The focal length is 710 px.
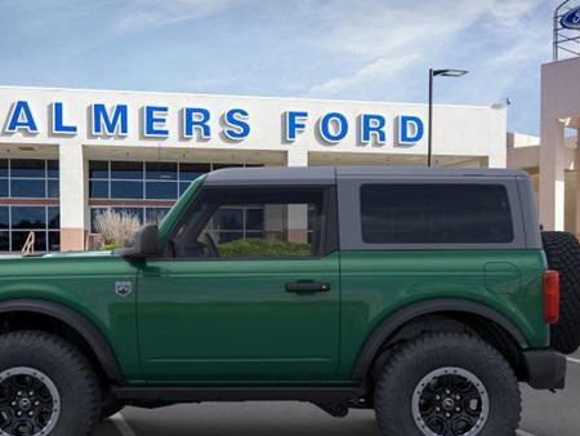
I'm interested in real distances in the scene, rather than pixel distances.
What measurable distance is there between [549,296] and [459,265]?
24.1 inches

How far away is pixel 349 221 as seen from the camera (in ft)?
16.0

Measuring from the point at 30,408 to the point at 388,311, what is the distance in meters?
2.47

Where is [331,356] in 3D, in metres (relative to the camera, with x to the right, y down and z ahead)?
(0.28, 0.92, 4.71)

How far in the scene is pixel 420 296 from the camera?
15.5 ft

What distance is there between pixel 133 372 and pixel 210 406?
2172 millimetres

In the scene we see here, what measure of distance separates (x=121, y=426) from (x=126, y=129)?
82.8 ft

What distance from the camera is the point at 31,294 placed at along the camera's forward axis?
4.70 meters

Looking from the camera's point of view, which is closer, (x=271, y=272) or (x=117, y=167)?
(x=271, y=272)

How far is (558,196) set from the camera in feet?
106

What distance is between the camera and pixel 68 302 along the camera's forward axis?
15.4 feet

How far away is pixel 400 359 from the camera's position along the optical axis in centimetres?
468

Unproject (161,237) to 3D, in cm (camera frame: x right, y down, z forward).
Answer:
(-87, 14, 482)

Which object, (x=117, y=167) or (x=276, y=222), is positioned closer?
(x=276, y=222)

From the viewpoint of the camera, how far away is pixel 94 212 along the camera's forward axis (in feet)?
112

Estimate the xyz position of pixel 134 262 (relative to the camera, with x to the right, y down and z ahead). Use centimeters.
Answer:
(-105, 30, 478)

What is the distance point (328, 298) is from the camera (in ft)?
15.4

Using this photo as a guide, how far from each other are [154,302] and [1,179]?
3129 cm

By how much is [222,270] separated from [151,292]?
1.61 feet

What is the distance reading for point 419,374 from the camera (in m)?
4.64
